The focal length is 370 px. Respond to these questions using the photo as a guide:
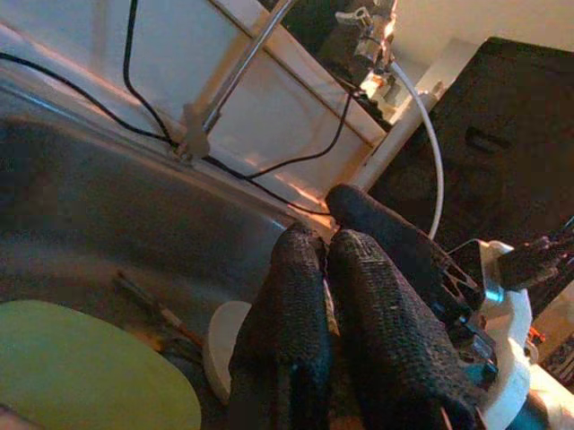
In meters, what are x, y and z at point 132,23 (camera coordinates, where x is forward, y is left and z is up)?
(0.420, 0.186, 0.227)

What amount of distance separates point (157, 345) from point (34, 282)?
6.05 inches

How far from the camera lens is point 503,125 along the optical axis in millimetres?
519

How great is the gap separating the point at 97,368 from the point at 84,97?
30.9 centimetres

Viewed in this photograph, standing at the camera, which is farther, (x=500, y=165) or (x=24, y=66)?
(x=500, y=165)

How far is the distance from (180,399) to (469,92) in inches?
23.06

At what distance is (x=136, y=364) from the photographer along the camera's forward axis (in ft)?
1.261

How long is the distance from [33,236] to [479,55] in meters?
0.673

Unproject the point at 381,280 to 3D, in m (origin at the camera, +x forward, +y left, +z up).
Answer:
(0.069, -0.017, -0.012)

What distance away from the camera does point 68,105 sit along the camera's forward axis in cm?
39.2

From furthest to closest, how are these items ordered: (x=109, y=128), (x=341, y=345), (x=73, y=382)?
(x=109, y=128)
(x=73, y=382)
(x=341, y=345)

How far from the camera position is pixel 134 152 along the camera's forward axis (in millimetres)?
433

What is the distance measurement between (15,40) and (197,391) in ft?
1.419

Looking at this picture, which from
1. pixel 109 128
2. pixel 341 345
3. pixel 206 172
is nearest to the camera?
pixel 341 345

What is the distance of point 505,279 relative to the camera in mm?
152

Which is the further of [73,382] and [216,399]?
[216,399]

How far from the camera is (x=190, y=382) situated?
0.419 metres

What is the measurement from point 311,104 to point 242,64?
0.180m

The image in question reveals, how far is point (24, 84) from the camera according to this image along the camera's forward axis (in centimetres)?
36.3

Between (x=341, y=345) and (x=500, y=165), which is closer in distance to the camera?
(x=341, y=345)

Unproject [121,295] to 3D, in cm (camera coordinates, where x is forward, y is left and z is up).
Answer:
(47.4, 22.3, -10.3)

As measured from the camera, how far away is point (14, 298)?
1.202 feet

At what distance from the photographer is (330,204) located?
0.142 m
